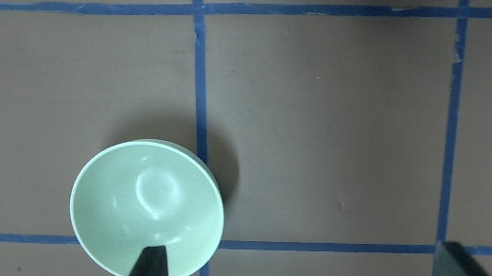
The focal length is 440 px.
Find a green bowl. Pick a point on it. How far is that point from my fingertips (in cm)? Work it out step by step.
Where the fingertips would meet: at (298, 253), depth ≈ 16.0 cm
Green bowl: at (145, 193), depth ≈ 43.4 cm
Forward = object depth − fingertip depth = 43.4 − 16.0 = 27.4 cm
Right of the fingertips ≈ -13.0 cm
Down from the fingertips ≈ 3.9 cm
Distance = √(forward² + right² + down²) = √(27.4² + (-13.0)² + 3.9²) = 30.6 cm
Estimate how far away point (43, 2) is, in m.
0.41
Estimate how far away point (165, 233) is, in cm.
43.8
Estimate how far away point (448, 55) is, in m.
0.41
